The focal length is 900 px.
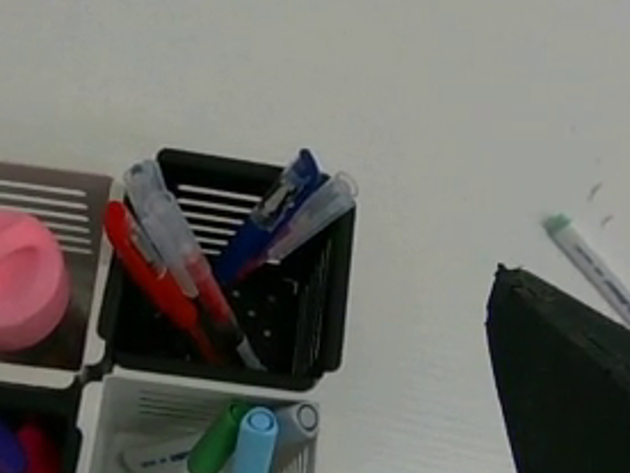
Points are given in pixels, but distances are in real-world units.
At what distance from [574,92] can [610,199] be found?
0.219ft

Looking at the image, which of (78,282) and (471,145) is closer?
(78,282)

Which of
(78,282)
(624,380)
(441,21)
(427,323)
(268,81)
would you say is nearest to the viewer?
(624,380)

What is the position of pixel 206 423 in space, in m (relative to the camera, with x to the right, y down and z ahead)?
(-0.043, 0.074, 0.358)

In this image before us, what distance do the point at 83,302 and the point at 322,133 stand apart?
0.175 m

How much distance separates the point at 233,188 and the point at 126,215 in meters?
0.057

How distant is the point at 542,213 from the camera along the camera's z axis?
1.569 feet

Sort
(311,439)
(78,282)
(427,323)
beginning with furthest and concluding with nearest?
(427,323) > (78,282) > (311,439)

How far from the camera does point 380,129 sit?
1.575 feet

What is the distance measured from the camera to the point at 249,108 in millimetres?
471

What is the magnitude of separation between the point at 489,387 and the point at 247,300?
0.122 metres

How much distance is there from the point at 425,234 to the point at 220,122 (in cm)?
12.1

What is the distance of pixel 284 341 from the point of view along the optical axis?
1.387 feet

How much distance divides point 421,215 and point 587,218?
9.1 cm

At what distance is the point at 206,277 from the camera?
0.335m

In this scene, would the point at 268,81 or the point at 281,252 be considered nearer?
the point at 281,252

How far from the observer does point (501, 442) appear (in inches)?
16.85

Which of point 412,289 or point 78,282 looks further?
point 412,289

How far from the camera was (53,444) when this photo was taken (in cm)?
30.6

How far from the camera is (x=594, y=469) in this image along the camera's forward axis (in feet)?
0.348

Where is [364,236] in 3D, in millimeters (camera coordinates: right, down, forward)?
(24, 0, 455)

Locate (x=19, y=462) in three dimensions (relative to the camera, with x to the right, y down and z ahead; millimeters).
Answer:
(-97, 74, 292)

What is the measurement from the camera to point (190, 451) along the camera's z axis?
32.0cm
